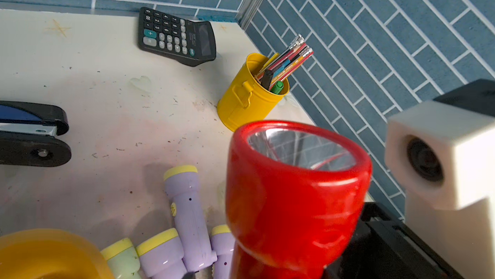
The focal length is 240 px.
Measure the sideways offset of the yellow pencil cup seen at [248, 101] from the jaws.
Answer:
left 0.017 meters
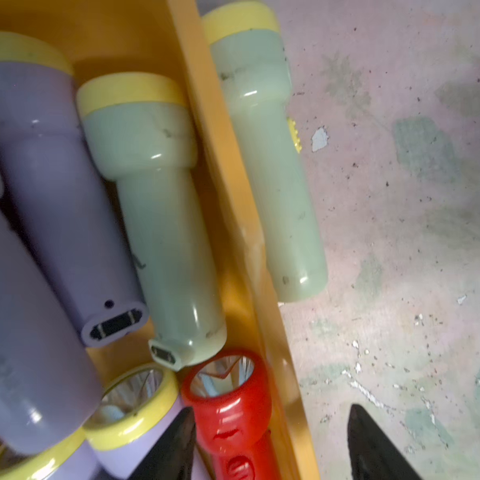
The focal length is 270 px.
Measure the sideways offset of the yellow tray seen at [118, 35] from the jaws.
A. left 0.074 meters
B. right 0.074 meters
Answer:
A
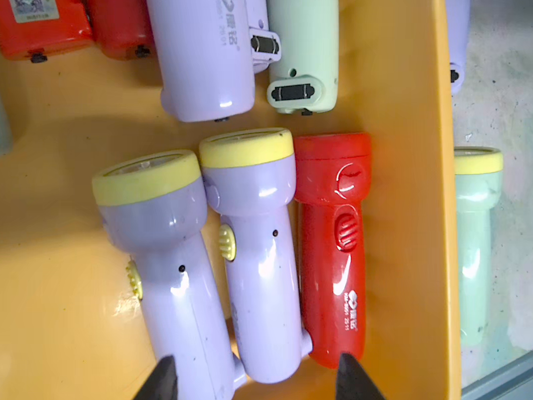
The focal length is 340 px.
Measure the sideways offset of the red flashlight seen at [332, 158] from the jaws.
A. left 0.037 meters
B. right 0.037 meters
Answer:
B
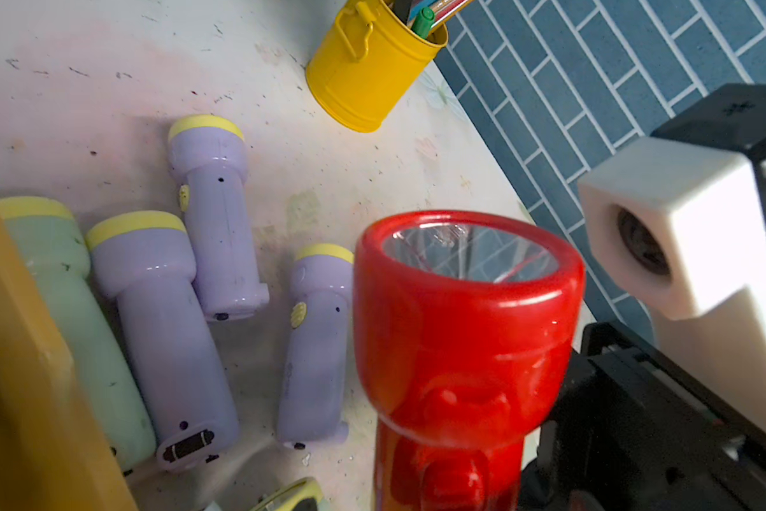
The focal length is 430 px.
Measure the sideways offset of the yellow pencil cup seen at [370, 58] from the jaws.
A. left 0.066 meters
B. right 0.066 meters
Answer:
A
